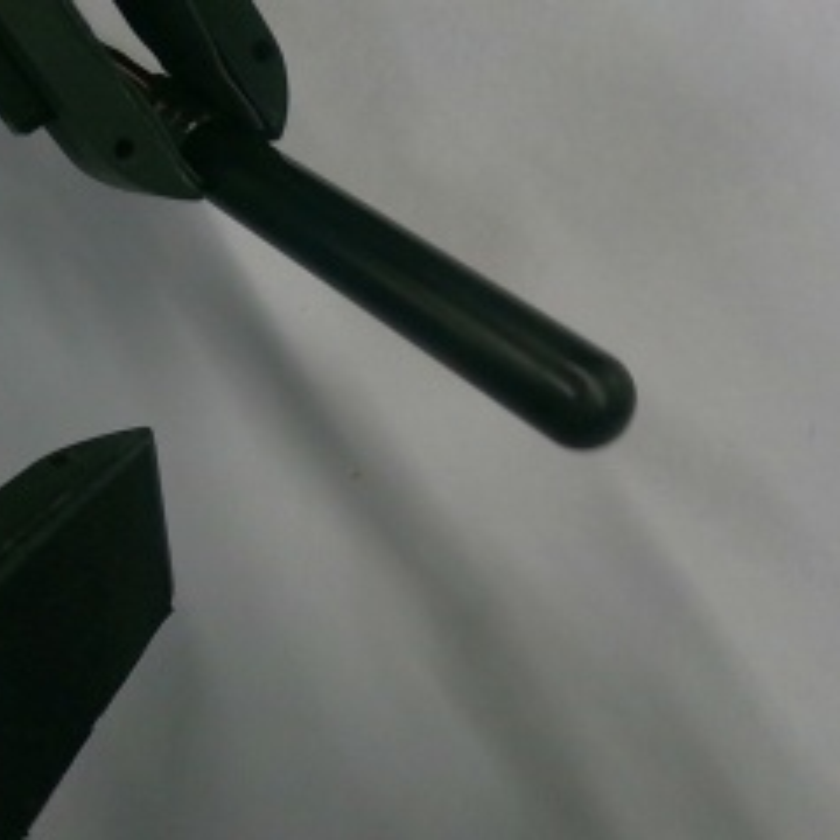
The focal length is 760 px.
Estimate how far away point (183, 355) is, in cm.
16.0
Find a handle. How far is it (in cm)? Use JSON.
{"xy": [554, 379], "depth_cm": 8.4}
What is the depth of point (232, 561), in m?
0.147
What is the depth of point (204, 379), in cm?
15.8
